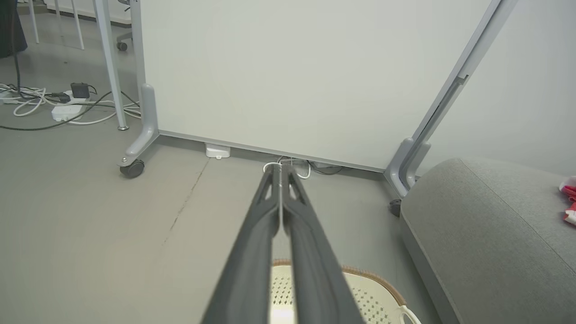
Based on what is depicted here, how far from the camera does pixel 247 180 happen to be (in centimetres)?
80.9

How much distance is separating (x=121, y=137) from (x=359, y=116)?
915mm

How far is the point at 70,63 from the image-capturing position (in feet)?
4.441

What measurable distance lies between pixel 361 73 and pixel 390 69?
9.5cm

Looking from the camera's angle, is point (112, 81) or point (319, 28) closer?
point (319, 28)

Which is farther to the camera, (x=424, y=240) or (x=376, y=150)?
(x=376, y=150)

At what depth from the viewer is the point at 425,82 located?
2.386 ft

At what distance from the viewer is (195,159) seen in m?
0.836

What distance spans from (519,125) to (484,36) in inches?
16.39

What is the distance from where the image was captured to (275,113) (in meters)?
0.781

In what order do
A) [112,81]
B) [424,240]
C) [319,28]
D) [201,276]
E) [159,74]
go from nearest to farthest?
[201,276], [424,240], [319,28], [159,74], [112,81]

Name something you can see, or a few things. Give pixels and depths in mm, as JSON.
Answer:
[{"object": "power strip", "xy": [62, 110], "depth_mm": 873}]

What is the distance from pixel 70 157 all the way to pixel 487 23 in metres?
1.389

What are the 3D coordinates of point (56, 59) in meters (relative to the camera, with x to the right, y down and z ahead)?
(-1.532, -0.636, 1.368)

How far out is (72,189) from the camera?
23.88 inches

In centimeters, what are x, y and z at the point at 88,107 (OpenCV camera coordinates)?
(-88.3, -21.4, 94.2)

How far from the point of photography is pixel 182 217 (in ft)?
2.041

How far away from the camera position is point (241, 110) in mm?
773
